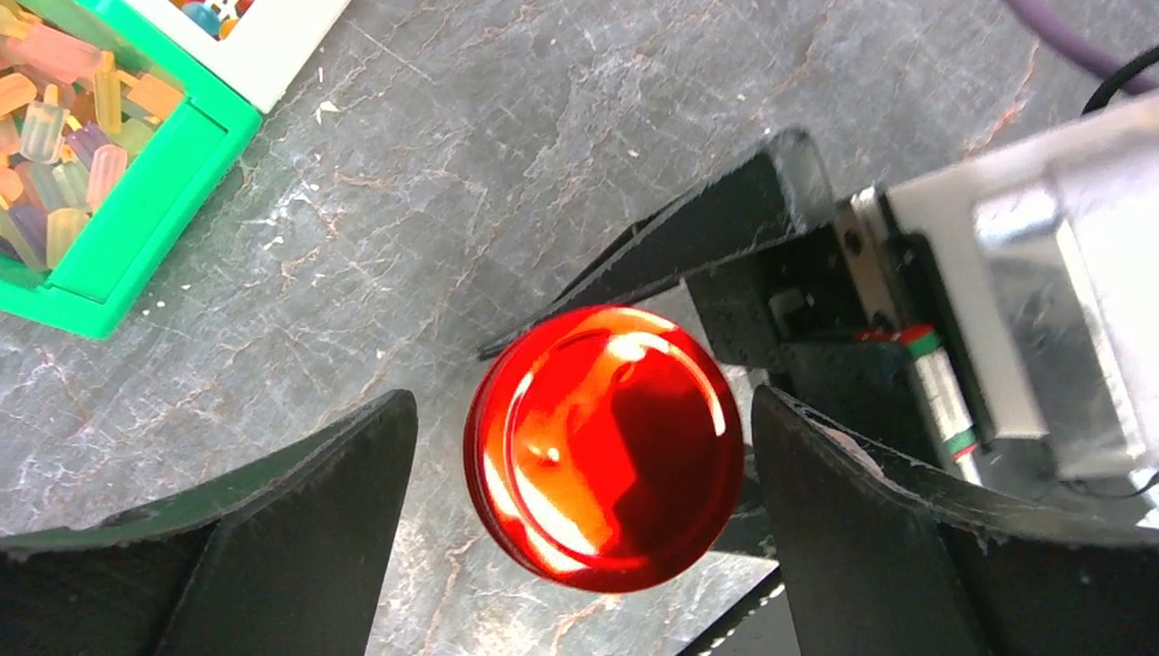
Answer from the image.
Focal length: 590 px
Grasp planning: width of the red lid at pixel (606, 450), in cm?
Measured across, the red lid at pixel (606, 450) comes to 6.3 cm.

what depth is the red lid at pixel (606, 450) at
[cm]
Measured from the camera, the red lid at pixel (606, 450) is 12.8 cm away.

